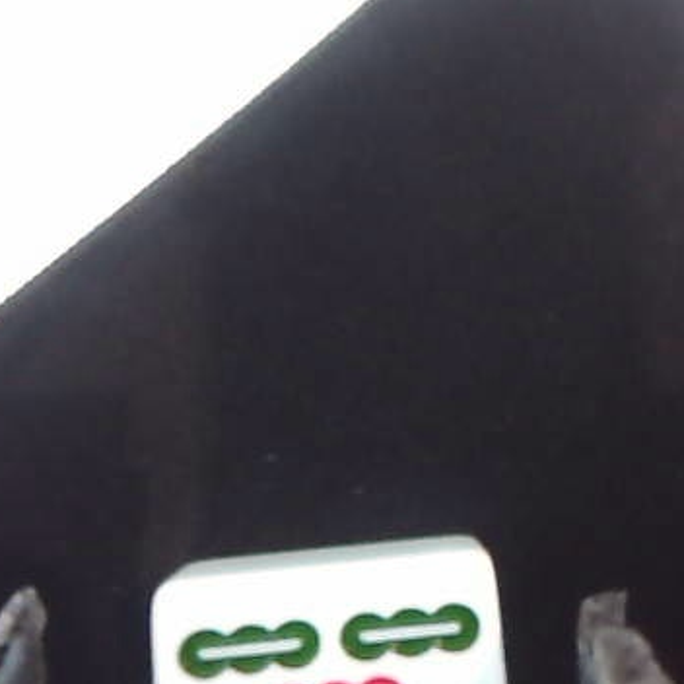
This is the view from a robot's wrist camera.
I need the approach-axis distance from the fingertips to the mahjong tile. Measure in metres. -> 0.011 m
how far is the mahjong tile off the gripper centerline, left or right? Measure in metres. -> 0.005 m to the right
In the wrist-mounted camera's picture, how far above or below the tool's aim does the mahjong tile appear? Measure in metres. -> 0.014 m down
